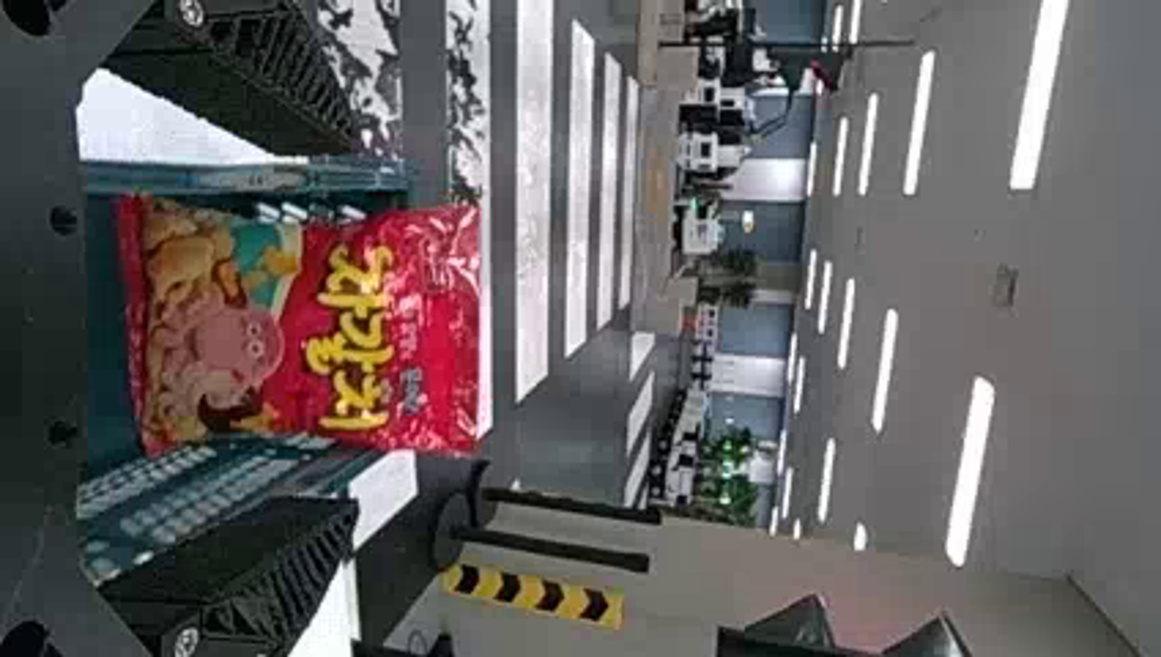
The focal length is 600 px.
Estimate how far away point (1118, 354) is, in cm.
244.3
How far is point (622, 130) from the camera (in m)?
5.439
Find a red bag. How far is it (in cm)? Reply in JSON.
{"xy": [305, 324], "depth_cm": 37.8}
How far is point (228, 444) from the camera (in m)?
0.424
